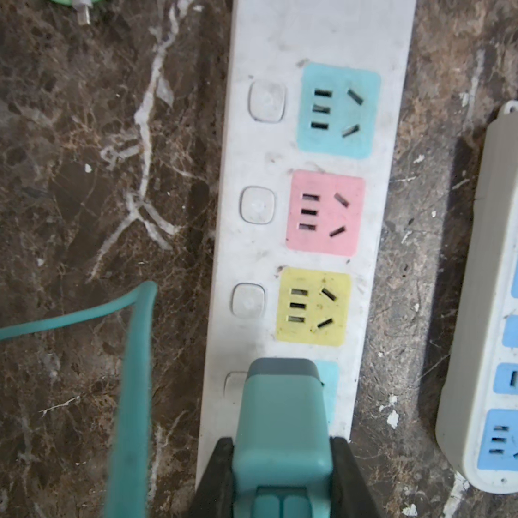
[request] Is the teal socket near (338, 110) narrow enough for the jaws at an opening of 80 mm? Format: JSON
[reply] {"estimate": true}
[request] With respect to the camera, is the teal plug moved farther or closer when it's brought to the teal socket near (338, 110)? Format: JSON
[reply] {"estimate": "farther"}
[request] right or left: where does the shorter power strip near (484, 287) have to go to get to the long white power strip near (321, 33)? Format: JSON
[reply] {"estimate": "left"}
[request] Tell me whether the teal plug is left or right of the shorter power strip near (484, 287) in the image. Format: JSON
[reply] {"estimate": "left"}
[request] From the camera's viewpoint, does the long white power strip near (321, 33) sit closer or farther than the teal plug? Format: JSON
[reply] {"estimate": "farther"}
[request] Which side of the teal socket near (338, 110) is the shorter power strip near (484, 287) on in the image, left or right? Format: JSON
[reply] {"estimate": "right"}
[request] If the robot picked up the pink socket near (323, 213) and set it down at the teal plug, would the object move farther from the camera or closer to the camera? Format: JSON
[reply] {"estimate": "closer"}
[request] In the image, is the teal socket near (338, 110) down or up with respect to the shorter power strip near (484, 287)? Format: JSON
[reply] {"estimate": "up"}
